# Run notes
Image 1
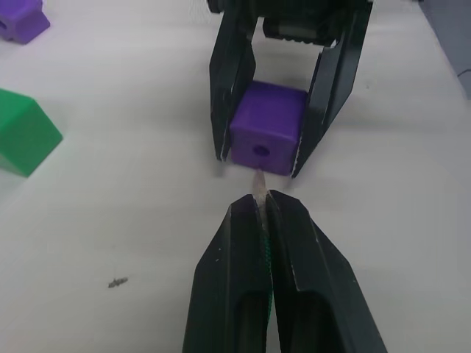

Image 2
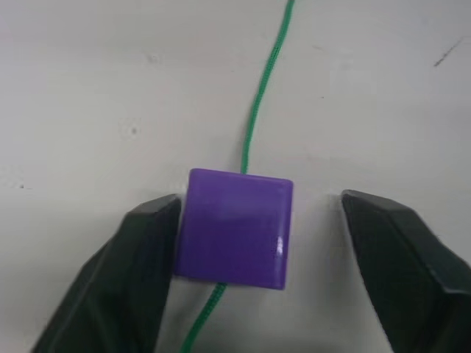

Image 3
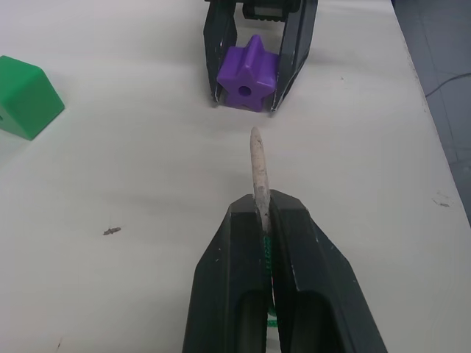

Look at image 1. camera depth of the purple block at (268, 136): 128 mm.
